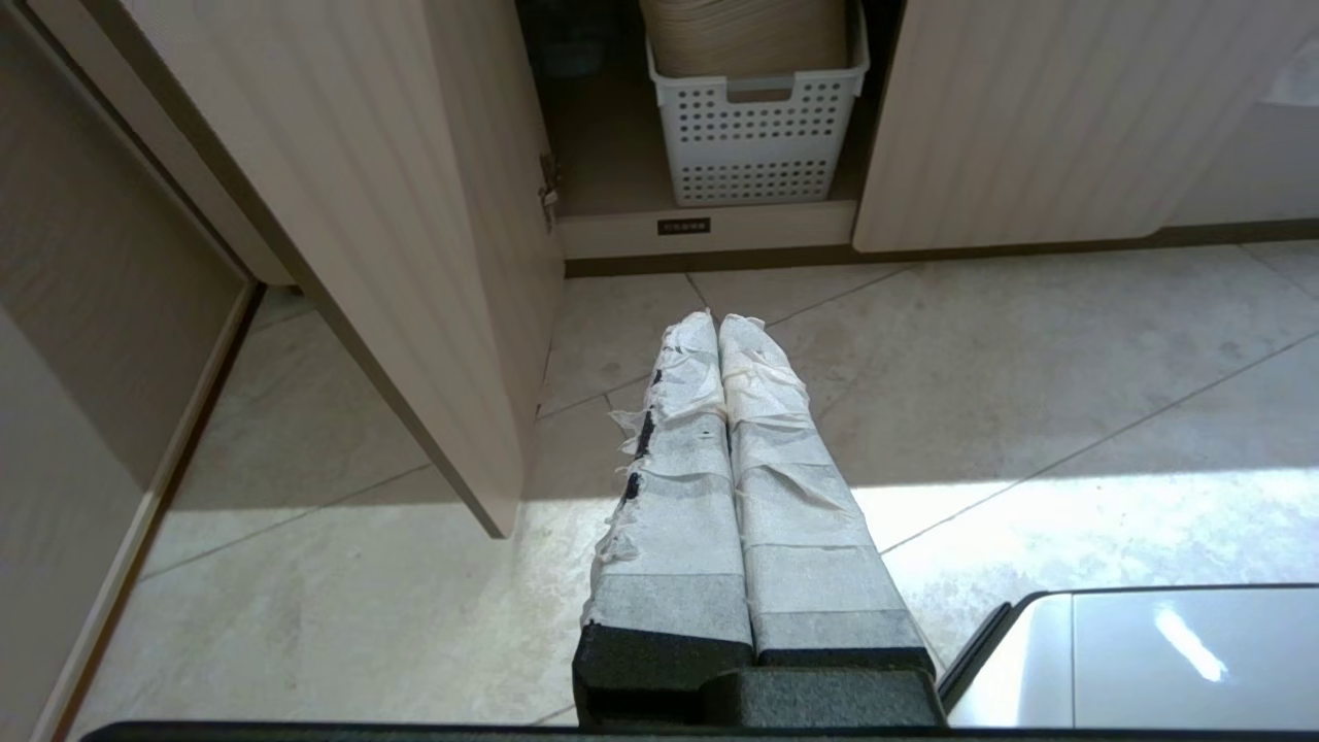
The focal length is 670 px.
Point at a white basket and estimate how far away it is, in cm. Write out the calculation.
Pixel: (753, 150)
Endpoints: (664, 134), (854, 99)
Span in pixels = √((854 − 664)² + (134 − 99)²) = 193 px
Physical span ≈ 23.4 cm
Depth = focal length × physical span / span in pixels = 670 × 23.4 / 193 = 81.2 cm
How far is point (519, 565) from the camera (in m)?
0.75
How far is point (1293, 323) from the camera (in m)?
0.85
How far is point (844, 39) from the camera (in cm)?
80.0
